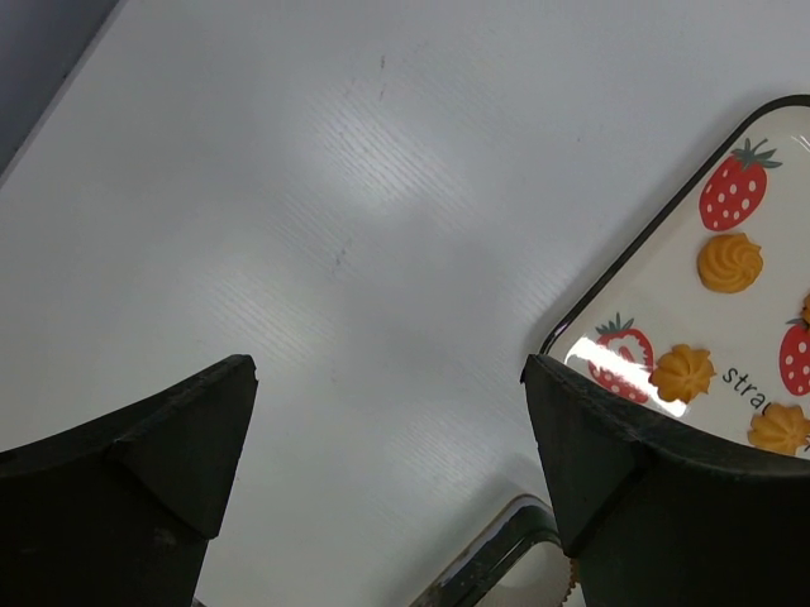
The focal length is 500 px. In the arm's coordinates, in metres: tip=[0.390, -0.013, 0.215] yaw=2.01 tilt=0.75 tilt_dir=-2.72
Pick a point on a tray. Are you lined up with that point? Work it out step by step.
Tray: pixel (658, 240)
Spot straight below the gripper: (396, 294)
Offset right in the picture ≈ 0.178 m
Offset up in the picture ≈ 0.037 m
Picture right, in the arm's axes = (cos(yaw), sin(yaw)) = (cos(2.01), sin(2.01)) = (-0.425, 0.905)
Picture up, in the arm's axes = (-sin(yaw), cos(yaw)) = (-0.905, -0.425)
Move = offset right × picture right + offset up × picture up = 0.178 × (-0.425, 0.905) + 0.037 × (-0.905, -0.425) = (-0.109, 0.145) m
Target = tip + move = (0.390, -0.013) + (-0.109, 0.145) = (0.281, 0.132) m
Length of the move = √((-0.109)² + 0.145²) = 0.181 m
Lined up (within 0.02 m)? 0.181 ≥ 0.02, so no
